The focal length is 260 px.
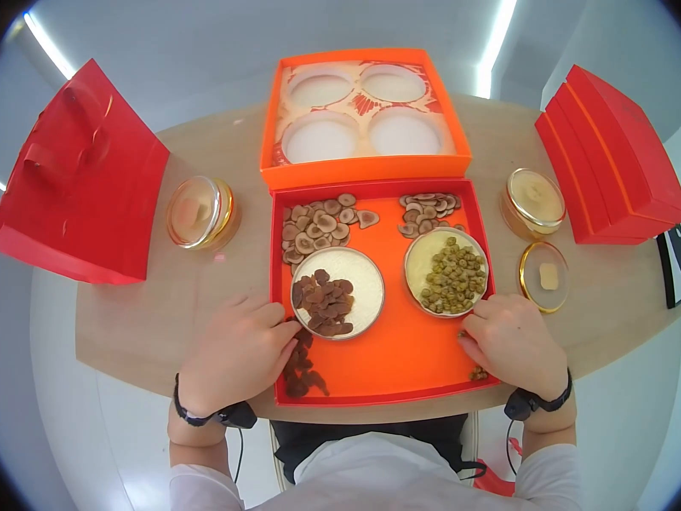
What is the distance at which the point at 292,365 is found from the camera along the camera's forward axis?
0.330m

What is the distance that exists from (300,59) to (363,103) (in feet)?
0.519

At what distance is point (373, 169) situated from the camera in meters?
0.342

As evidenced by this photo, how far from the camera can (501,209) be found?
37.3 centimetres

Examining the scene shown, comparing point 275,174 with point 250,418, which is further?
point 275,174

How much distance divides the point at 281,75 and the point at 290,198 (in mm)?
248

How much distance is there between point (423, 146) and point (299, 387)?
394 mm

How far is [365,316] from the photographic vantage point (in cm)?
31.2

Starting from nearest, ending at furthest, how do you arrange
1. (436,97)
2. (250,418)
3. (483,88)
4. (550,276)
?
(250,418), (550,276), (436,97), (483,88)

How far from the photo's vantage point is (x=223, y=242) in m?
0.392

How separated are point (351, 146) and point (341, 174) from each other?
54 mm

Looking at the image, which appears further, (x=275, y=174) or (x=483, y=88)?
(x=483, y=88)

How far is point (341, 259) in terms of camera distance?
336 mm

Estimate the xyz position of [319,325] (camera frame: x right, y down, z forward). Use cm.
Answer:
(-2.6, 8.5, 31.4)

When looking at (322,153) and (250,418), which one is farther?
(322,153)

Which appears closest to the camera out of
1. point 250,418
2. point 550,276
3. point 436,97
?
point 250,418

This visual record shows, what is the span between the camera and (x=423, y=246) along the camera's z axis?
1.070ft

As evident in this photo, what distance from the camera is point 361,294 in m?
0.319

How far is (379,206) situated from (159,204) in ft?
1.401

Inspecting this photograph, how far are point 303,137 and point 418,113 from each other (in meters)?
0.190

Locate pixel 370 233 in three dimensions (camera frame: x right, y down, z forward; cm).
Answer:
(4.2, -3.1, 37.6)

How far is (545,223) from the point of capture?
328 mm

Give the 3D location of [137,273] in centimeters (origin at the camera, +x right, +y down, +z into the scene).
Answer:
(-38.5, 3.4, 38.6)
